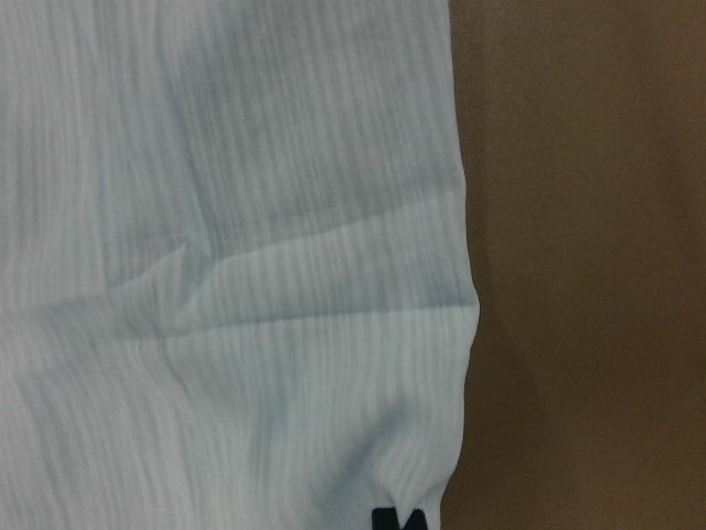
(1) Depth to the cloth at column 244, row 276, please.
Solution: 184 millimetres or so.
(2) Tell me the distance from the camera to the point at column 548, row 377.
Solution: The depth is 179 millimetres.
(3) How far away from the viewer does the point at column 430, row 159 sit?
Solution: I'd estimate 181 millimetres.
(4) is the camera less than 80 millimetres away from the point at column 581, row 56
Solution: No
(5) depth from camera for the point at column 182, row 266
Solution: About 184 millimetres.
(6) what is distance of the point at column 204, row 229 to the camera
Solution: Roughly 185 millimetres.
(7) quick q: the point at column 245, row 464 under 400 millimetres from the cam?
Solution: Yes
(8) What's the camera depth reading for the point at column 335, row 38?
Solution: I'd say 182 millimetres.
